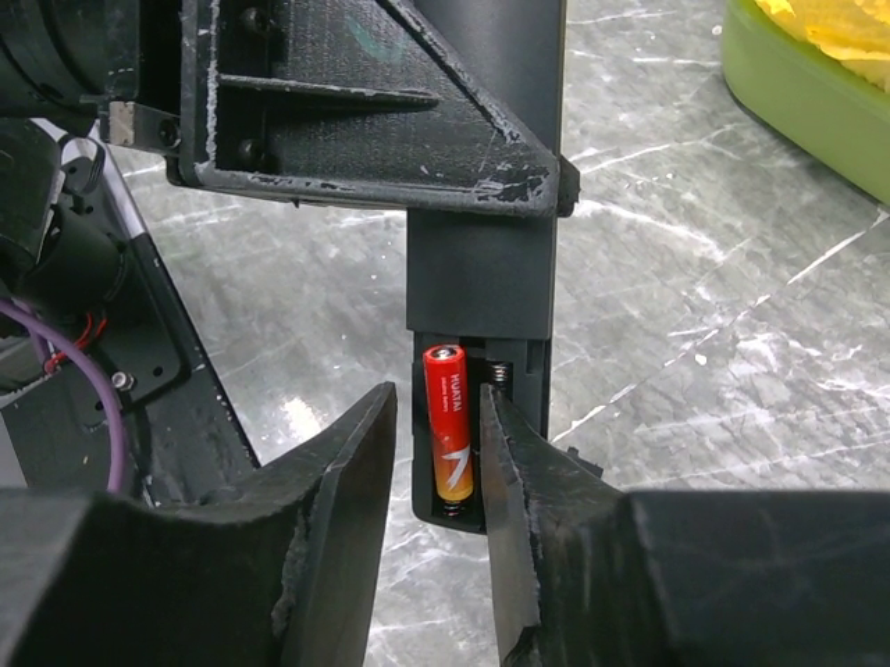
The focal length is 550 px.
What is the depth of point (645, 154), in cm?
37.3
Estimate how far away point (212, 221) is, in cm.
38.4
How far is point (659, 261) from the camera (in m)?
0.346
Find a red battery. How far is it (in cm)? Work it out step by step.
Position in the image: (449, 446)
Endpoints: (444, 345), (455, 503)
Span in pixels = sqrt((455 - 444)^2 + (503 - 345)^2) = 158 px
True span ≈ 4.3 cm
Distance = focal length * true span / span in pixels = 550 * 4.3 / 158 = 15.0 cm
